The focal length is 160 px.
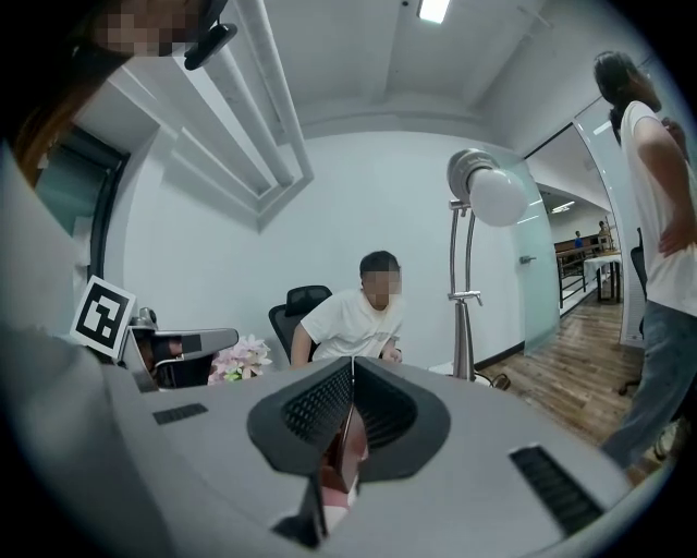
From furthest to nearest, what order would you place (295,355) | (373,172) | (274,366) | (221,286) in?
(373,172) > (274,366) > (221,286) > (295,355)

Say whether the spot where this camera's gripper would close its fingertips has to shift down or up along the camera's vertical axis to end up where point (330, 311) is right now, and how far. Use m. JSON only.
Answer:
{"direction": "down", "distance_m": 0.106}

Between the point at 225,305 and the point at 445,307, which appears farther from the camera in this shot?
the point at 445,307

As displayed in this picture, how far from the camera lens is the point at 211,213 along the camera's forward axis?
73.5 centimetres

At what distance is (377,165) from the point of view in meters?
1.291

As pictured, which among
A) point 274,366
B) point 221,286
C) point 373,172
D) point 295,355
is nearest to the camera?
point 295,355

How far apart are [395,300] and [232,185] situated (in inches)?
52.80

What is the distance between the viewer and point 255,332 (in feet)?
3.324

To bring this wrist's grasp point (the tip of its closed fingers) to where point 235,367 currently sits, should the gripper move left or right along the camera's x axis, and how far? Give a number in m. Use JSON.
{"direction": "left", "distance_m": 0.265}

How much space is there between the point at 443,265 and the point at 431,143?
1285 millimetres

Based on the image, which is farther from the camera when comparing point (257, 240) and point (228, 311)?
point (257, 240)

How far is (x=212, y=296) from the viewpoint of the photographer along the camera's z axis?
0.704 meters

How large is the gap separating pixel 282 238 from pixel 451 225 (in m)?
1.422

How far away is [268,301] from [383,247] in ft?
3.290

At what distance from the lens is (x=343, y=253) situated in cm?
124.3

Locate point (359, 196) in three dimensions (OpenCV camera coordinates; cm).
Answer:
(4.6, -66.4, 126.9)

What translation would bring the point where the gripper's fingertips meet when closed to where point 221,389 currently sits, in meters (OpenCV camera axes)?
(-0.049, -0.006, -0.057)

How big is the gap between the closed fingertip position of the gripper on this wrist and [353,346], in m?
0.739

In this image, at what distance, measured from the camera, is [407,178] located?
1.288m

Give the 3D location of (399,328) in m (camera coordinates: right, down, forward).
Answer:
(0.256, 0.291, 0.903)

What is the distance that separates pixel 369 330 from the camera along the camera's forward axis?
79.5cm

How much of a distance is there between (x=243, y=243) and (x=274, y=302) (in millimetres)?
503

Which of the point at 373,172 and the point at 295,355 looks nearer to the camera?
the point at 295,355

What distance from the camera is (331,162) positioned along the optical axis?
1288 mm

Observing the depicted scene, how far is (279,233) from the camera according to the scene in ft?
4.095

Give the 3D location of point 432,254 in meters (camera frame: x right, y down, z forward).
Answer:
(0.636, -0.189, 1.255)

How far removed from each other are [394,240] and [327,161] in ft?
3.056
